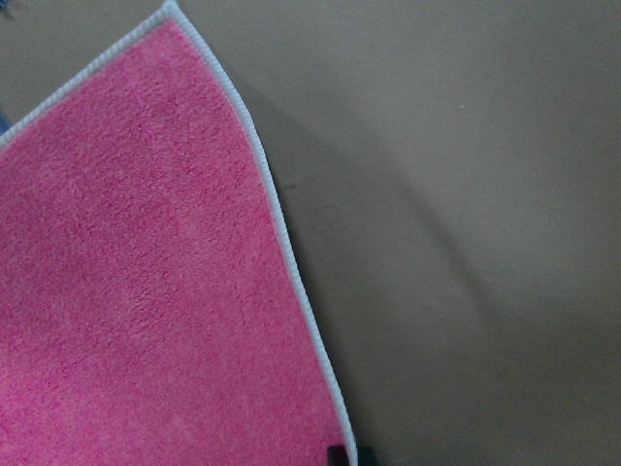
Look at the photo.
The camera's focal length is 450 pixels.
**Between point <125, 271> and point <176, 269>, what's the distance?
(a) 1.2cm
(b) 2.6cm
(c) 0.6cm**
b

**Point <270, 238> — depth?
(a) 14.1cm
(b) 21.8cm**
b

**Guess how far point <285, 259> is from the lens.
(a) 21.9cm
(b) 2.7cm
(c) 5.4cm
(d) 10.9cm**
a

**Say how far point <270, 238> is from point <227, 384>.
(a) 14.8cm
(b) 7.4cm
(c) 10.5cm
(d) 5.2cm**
b

